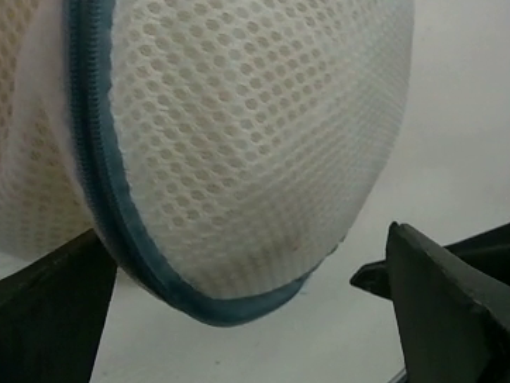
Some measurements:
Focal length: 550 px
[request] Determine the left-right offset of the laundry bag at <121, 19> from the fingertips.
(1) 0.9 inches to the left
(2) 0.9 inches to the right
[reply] 1
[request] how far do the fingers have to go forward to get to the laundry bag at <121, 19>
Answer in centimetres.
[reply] 0.6 centimetres
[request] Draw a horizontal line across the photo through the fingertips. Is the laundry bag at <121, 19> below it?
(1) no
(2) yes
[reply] 1
